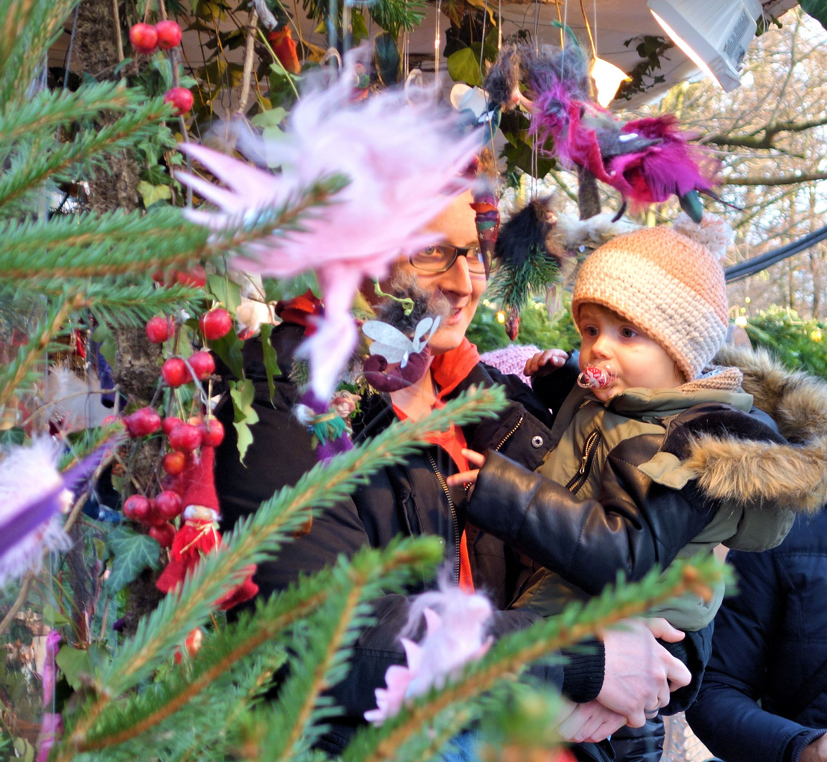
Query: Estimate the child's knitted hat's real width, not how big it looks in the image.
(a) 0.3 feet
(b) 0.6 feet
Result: (b) 0.6 feet
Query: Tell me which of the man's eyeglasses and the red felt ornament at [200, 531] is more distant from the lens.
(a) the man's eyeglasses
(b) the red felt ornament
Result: (a) the man's eyeglasses
